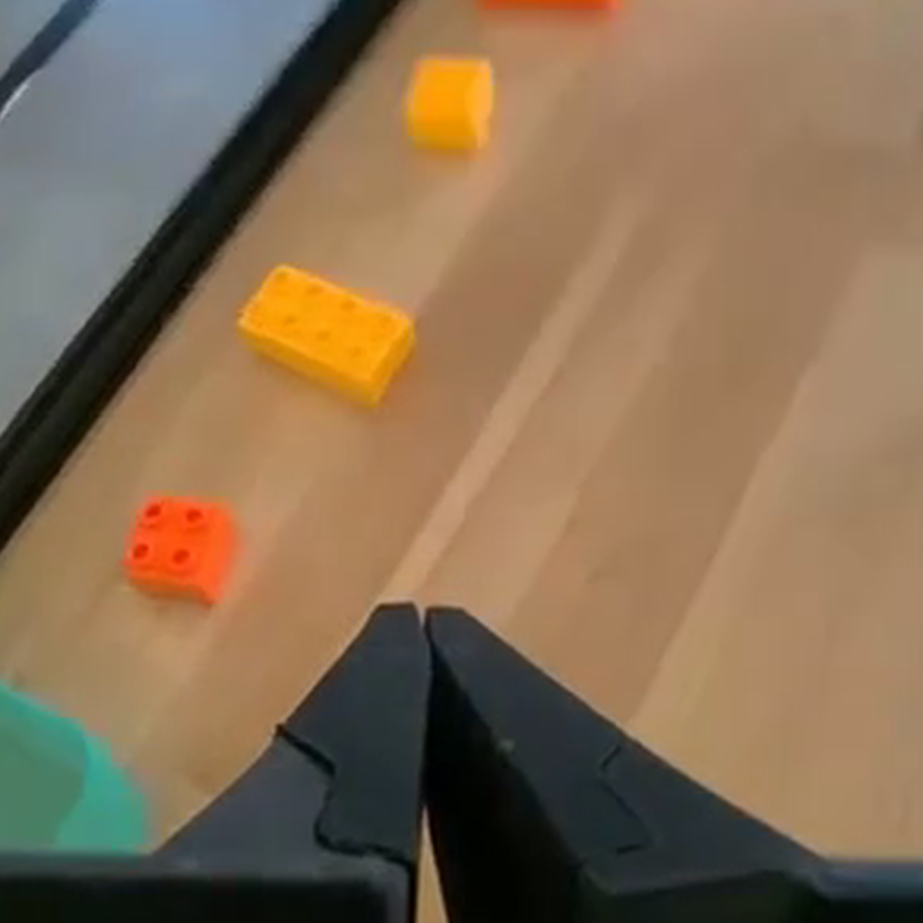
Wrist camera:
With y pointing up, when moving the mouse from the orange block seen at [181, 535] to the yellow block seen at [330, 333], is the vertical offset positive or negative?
positive
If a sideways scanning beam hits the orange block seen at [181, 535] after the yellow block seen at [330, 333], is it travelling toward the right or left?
left
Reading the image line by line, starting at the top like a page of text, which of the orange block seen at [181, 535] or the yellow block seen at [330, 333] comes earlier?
the yellow block
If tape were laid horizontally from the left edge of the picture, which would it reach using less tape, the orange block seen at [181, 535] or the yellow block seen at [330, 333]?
the orange block
